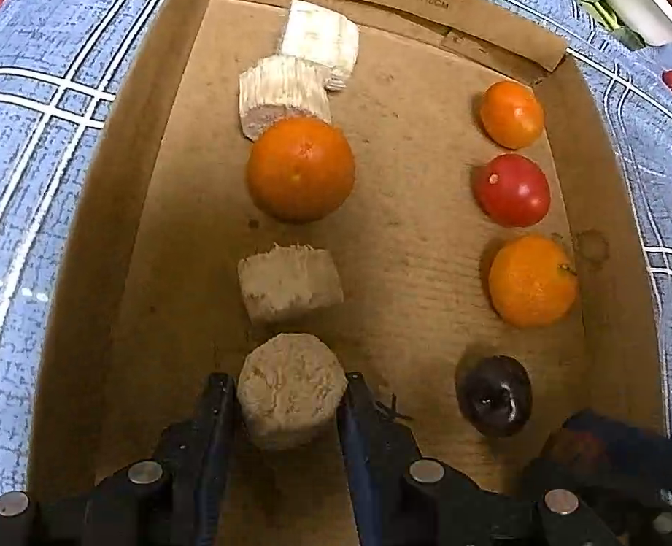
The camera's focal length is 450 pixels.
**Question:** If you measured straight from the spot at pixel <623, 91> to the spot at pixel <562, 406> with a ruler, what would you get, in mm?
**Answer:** It comes to 247 millimetres.

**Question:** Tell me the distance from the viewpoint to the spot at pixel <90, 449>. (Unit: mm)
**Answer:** Around 103 millimetres.

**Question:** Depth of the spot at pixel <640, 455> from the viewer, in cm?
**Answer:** Close to 10.3 centimetres.

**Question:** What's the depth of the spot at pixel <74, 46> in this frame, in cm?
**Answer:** About 15.1 centimetres.

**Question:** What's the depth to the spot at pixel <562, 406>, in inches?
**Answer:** Looks like 6.4 inches.

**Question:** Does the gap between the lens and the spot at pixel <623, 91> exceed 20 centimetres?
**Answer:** yes

